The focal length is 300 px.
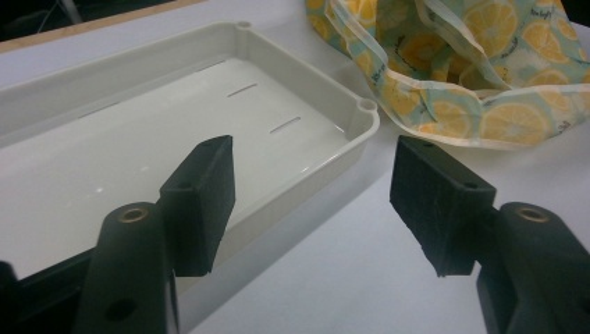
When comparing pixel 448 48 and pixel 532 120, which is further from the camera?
pixel 448 48

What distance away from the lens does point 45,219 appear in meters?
0.196

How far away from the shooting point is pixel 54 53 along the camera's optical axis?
319 mm

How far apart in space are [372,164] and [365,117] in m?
0.040

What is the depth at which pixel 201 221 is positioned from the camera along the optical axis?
80mm

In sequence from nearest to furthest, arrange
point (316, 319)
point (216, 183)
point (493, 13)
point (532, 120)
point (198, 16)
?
point (216, 183), point (316, 319), point (532, 120), point (493, 13), point (198, 16)

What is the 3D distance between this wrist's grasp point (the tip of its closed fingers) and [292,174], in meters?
0.130

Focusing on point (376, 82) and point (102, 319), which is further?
point (376, 82)

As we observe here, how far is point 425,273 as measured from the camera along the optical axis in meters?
0.194

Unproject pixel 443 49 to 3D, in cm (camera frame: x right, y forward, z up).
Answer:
(15.9, 32.2, 12.7)

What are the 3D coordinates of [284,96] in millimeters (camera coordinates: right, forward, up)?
(-10, 296, 69)

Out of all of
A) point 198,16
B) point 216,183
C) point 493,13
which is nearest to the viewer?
point 216,183

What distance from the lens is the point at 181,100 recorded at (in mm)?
281

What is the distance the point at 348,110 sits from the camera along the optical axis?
0.841 feet

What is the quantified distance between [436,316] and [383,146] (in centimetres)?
13.9

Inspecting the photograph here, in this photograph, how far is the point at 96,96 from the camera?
263 mm

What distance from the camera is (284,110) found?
283 millimetres

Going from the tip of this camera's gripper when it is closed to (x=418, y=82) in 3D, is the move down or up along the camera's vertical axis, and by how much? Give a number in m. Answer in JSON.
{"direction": "up", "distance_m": 0.066}

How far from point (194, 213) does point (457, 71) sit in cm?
33.2

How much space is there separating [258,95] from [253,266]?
17.0 cm

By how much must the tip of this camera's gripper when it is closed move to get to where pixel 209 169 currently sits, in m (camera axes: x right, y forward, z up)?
(-0.030, -0.020, -0.005)

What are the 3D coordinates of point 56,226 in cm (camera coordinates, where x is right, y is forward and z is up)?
(-15.4, 19.3, -3.8)

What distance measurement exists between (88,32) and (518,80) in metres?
0.463

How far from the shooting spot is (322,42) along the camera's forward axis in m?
0.377

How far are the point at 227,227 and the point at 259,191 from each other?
2.40 inches

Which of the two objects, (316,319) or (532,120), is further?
(532,120)

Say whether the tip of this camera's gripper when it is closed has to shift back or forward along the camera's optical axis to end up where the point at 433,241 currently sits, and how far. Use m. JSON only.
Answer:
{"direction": "back", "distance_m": 0.021}
